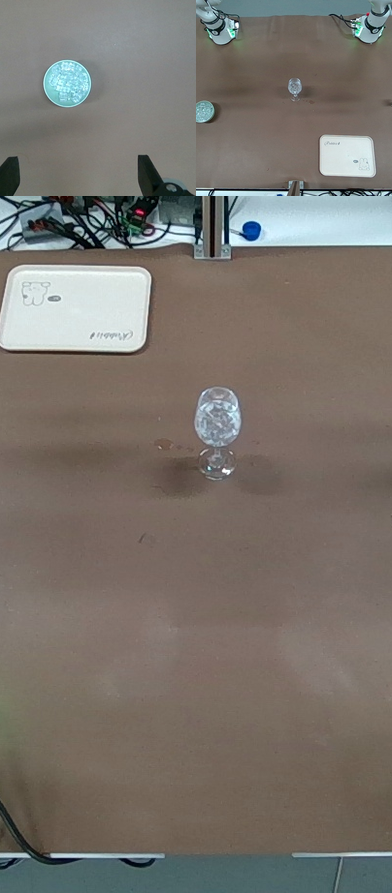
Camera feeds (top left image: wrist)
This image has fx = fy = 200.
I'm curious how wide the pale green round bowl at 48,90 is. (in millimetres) 135 millimetres
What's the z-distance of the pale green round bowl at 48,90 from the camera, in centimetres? 58.4 centimetres
